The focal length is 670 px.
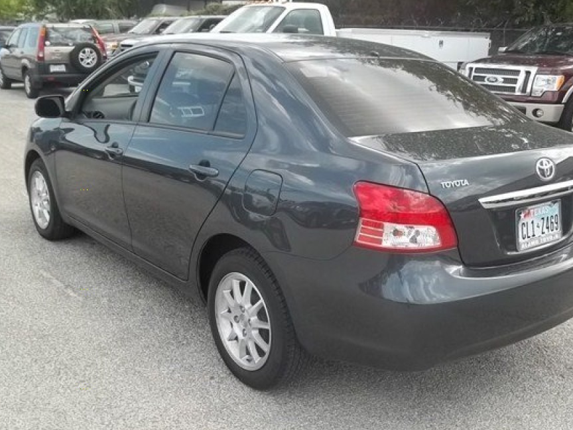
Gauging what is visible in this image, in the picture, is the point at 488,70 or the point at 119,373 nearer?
the point at 119,373

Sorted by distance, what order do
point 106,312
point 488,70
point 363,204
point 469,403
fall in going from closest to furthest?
point 363,204 → point 469,403 → point 106,312 → point 488,70

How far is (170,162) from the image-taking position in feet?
12.0

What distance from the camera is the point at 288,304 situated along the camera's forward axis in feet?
9.87

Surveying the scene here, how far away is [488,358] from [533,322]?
751mm

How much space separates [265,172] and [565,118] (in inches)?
311

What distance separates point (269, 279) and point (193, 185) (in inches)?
27.9

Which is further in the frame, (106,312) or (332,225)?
(106,312)

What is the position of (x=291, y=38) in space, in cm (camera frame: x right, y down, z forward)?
(3, -103, 394)

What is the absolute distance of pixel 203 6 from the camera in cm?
4615

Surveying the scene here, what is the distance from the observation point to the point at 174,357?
364 cm

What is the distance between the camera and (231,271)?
329 cm

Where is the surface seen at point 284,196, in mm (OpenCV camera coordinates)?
(-10, -83, 2968)

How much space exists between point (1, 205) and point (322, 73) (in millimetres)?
4379

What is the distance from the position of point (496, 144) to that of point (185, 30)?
50.5 feet

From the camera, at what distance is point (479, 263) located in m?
2.83

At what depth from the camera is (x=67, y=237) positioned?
217 inches

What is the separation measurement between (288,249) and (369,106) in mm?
896

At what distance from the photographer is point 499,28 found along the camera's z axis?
1911 centimetres

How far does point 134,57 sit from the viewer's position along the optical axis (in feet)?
14.2

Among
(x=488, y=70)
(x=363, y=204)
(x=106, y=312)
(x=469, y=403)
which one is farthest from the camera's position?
(x=488, y=70)

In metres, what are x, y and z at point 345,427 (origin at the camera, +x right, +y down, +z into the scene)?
(0.26, 0.96, 3.04)

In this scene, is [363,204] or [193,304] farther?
[193,304]
